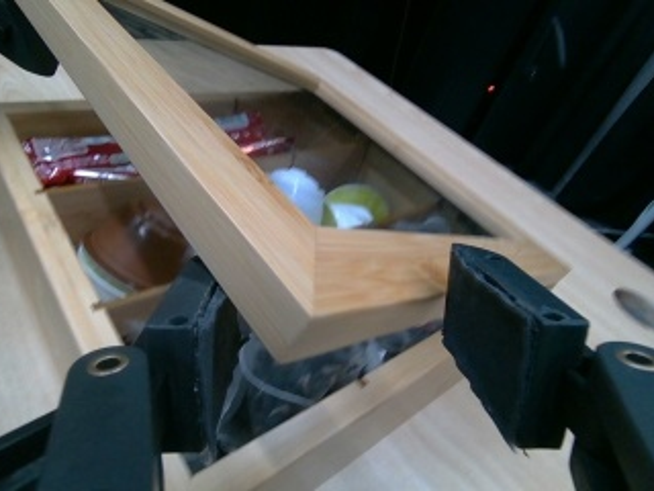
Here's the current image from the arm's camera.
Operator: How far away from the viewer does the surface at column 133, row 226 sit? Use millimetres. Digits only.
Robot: 192
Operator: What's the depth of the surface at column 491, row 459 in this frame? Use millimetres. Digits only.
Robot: 244
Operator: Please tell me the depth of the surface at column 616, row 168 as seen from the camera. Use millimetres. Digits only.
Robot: 1969
